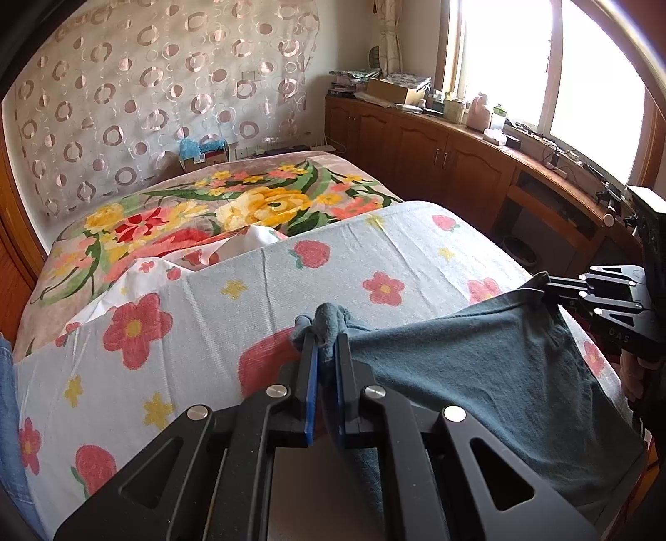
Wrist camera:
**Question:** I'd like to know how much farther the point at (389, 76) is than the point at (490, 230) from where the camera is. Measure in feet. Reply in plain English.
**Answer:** By about 0.9 ft.

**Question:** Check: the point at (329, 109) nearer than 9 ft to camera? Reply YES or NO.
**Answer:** YES

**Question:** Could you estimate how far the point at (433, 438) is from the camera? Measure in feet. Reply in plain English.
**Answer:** About 0.2 ft from the camera.

